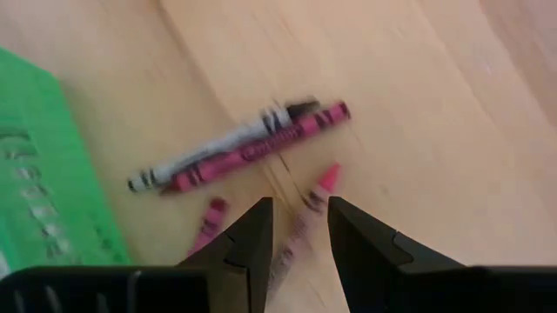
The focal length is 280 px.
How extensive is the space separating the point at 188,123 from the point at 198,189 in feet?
0.099

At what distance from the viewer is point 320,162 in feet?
0.404

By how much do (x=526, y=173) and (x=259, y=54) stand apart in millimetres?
122

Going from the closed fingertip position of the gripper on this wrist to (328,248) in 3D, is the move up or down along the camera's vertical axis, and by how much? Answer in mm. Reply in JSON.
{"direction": "down", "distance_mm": 22}

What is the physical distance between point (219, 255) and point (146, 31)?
11.3 cm

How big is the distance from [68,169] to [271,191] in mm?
86

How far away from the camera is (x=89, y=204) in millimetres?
121

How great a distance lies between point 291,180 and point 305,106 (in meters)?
0.033

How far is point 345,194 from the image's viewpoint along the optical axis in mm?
123

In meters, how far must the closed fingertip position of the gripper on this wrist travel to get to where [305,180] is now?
0.018

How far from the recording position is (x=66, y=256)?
3.82 inches

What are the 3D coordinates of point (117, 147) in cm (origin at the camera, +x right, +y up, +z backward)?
(-7.5, 0.5, -13.3)

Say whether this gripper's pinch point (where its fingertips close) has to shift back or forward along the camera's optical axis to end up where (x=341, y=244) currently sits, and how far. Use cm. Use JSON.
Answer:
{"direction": "back", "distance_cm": 1.9}

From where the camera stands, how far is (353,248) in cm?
8.0

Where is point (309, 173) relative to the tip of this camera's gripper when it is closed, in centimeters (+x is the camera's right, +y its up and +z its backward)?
(0.4, 1.2, -1.5)

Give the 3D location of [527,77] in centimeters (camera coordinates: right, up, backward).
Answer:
(10.1, 3.2, -11.2)

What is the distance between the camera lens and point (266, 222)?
0.269 feet

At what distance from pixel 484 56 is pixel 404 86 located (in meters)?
0.033

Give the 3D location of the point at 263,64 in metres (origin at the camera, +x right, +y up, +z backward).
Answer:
(-0.005, 0.041, -0.123)

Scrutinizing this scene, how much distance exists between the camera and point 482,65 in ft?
0.372

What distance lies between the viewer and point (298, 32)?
0.120m

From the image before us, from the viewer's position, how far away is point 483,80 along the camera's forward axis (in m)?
0.114
